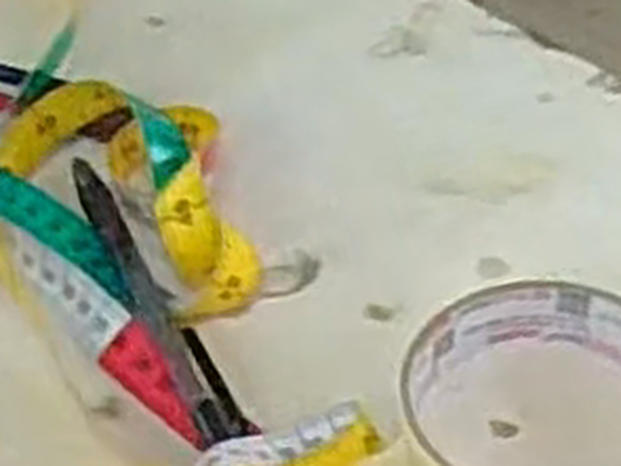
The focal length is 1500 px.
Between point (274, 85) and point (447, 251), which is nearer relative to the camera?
point (447, 251)

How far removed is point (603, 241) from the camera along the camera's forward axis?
488 mm

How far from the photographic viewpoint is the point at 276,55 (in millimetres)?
564

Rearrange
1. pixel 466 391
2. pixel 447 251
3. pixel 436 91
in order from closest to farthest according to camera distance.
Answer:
pixel 466 391 < pixel 447 251 < pixel 436 91

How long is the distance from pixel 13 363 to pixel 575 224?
0.612ft

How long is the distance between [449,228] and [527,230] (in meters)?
0.025

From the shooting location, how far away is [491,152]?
1.697 feet

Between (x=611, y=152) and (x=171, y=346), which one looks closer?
(x=171, y=346)

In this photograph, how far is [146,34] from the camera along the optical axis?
1.906 ft

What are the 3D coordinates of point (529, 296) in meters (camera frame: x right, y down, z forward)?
(0.065, 0.019, 0.450)

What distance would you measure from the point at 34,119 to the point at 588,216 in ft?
0.631

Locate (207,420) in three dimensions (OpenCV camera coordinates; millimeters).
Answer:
(-30, 54, 427)

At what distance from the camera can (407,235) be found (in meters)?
0.494

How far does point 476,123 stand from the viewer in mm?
527

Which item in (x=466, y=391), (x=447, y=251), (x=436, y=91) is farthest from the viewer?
(x=436, y=91)

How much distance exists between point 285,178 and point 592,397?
0.437ft

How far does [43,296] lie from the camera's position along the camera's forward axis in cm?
47.2

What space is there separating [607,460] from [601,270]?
76 mm

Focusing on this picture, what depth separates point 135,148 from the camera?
0.512 meters

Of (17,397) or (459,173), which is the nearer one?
(17,397)

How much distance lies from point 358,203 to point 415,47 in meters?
0.083

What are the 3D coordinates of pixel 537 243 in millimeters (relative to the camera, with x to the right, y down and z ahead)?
(74, 3, 489)

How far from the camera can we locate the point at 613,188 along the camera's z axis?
0.503 metres
